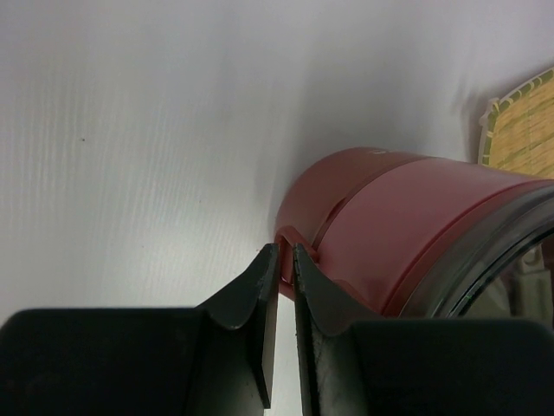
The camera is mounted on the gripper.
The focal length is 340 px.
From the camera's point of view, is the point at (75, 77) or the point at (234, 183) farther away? The point at (234, 183) is further.
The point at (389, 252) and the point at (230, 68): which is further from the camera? It's the point at (230, 68).
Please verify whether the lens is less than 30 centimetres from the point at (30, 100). Yes
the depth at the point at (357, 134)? About 27.3 centimetres from the camera.
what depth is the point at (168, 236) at The depth is 25.3 centimetres.
